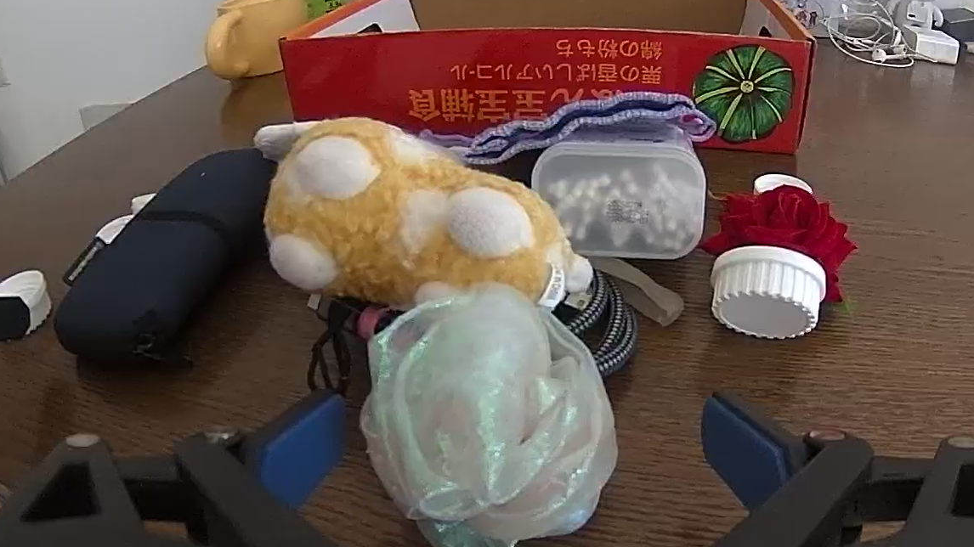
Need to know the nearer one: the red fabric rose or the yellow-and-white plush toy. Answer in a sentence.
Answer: That would be the yellow-and-white plush toy.
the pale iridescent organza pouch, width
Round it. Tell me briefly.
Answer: Around 0.06m, I'd say.
